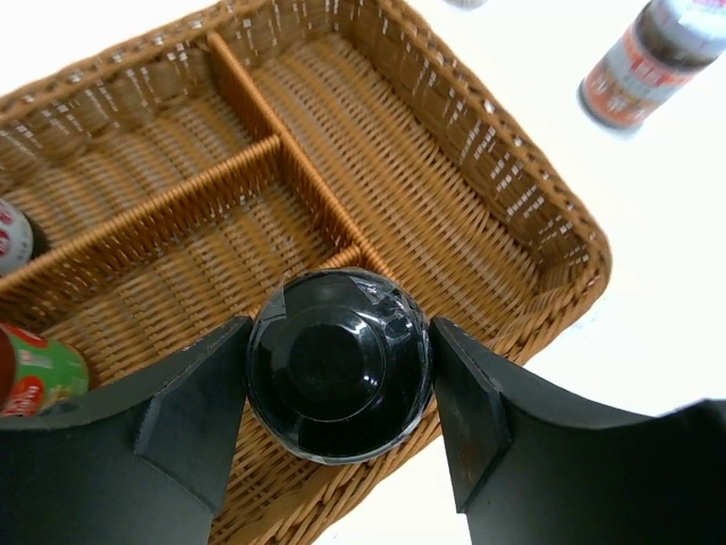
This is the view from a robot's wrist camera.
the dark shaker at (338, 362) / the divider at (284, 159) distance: 19.0 cm.
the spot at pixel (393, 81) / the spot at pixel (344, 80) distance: 3.7 cm.
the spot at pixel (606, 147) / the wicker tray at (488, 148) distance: 13.8 cm.
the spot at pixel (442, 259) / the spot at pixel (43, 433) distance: 27.6 cm.
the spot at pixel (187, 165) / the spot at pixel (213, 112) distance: 4.5 cm.
